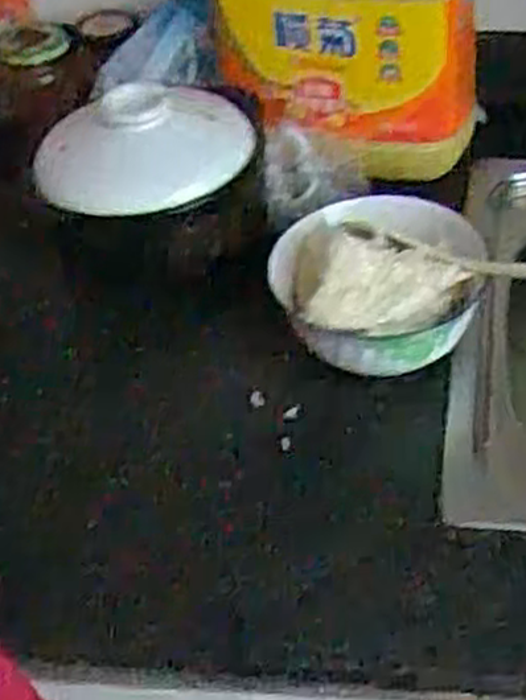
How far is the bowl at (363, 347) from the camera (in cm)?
69.6
